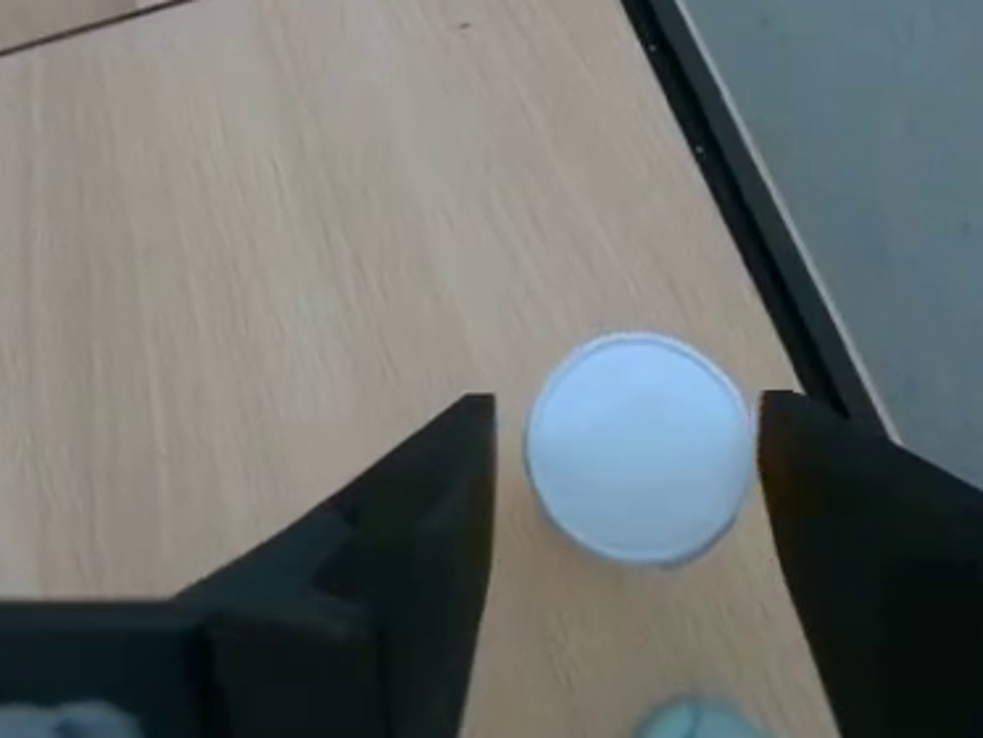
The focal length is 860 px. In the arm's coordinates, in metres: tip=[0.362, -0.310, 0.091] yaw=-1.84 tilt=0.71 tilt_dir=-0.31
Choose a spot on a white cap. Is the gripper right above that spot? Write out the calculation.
White cap: pixel (639, 449)
Where the gripper would land: (627, 426)
Error right in the picture ≈ -0.001 m
Error up in the picture ≈ -0.005 m
Picture right, in the arm's axes = (cos(yaw), sin(yaw)) = (cos(-1.84), sin(-1.84)) = (-0.266, -0.964)
Picture up, in the arm's axes = (-sin(yaw), cos(yaw)) = (0.964, -0.266)
Move = error right * picture right + error up * picture up = -0.001 * (-0.266, -0.964) + (-0.005) * (0.964, -0.266) = (-0.005, 0.002) m
Target = tip + move = (0.362, -0.310) + (-0.005, 0.002) = (0.357, -0.308) m
Distance to move = sqrt((-0.005)^2 + 0.002^2) = 0.005 m
Lined up (within 0.02 m)? 0.005 < 0.02, so yes
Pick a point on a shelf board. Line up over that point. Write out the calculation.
Shelf board: pixel (225, 275)
Where the gripper would land: (627, 426)
Error right in the picture ≈ -0.070 m
Error up in the picture ≈ 0.037 m
Picture right, in the arm's axes = (cos(yaw), sin(yaw)) = (cos(-1.84), sin(-1.84)) = (-0.266, -0.964)
Picture up, in the arm's axes = (-sin(yaw), cos(yaw)) = (0.964, -0.266)
Move = error right * picture right + error up * picture up = -0.070 * (-0.266, -0.964) + 0.037 * (0.964, -0.266) = (0.054, 0.058) m
Target = tip + move = (0.362, -0.310) + (0.054, 0.058) = (0.416, -0.252) m
Distance to move = sqrt(0.054^2 + 0.058^2) = 0.079 m
Lined up already (within 0.02 m)? 0.079 >= 0.02, so no
